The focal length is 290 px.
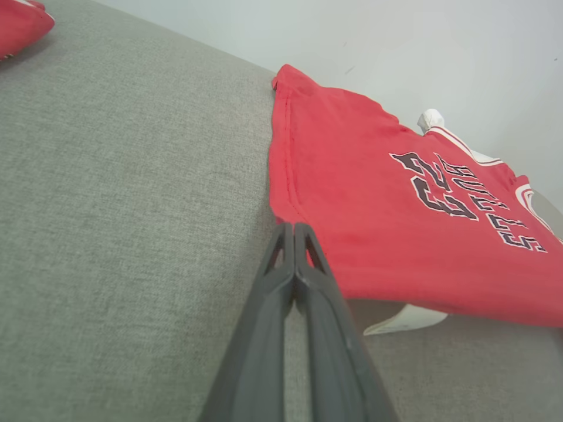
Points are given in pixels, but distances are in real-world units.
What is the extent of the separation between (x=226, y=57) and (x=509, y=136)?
70.7 centimetres

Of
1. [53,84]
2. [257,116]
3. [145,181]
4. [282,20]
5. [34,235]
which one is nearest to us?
[34,235]

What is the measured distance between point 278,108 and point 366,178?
10.5cm

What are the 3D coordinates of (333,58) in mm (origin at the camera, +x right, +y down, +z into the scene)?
(98, -284, 535)

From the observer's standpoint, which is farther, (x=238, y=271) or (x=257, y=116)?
(x=257, y=116)

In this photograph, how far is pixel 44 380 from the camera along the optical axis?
3.72 inches

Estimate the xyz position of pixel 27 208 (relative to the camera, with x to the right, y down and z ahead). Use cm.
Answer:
(-11.6, -0.1, 12.6)

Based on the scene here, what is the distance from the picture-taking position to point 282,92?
0.966 feet

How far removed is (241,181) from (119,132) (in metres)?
0.080

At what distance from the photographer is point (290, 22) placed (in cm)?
48.9

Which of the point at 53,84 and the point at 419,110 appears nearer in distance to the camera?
the point at 53,84

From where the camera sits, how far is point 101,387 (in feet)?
0.327

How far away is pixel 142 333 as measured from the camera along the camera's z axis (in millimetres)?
115

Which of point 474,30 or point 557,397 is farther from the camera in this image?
point 474,30

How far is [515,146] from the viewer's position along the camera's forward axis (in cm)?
69.8

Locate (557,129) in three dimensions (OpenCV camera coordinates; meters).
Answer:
(0.676, -0.201, 0.669)

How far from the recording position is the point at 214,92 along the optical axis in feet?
0.815

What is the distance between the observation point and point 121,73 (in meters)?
0.216

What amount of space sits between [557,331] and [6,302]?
0.378 meters

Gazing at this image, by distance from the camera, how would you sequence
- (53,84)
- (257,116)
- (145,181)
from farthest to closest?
1. (257,116)
2. (53,84)
3. (145,181)

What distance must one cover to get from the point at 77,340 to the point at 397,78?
63.8 centimetres

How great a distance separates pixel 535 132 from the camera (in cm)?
66.9

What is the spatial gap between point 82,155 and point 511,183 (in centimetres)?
51.1
